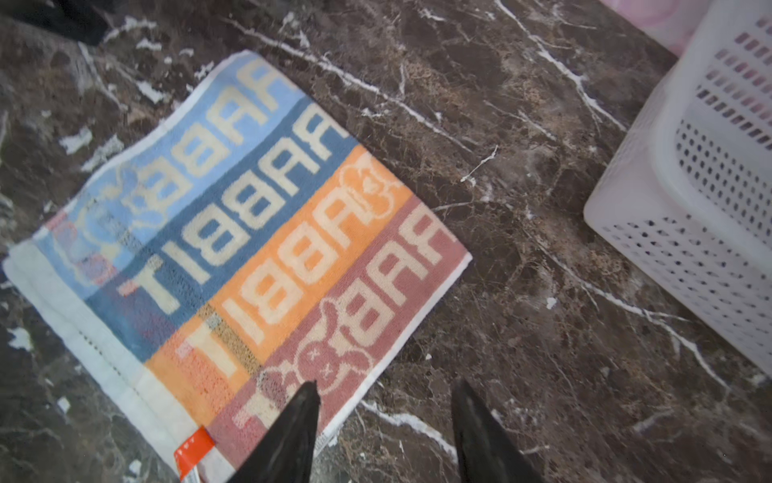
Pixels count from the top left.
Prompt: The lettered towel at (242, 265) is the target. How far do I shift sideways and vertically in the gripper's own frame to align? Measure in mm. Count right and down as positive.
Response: -109, 23

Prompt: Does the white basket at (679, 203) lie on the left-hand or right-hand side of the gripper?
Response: right

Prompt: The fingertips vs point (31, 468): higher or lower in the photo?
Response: higher

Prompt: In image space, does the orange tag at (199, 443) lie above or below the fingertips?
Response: below

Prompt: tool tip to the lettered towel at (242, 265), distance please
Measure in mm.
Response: 164

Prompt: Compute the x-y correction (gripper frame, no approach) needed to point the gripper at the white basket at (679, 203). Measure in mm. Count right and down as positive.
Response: 170, -37

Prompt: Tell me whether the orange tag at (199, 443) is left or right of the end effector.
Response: left

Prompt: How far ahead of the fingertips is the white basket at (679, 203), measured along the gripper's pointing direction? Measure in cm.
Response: 8.3

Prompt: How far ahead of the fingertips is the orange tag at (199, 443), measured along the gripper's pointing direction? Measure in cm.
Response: 4.4

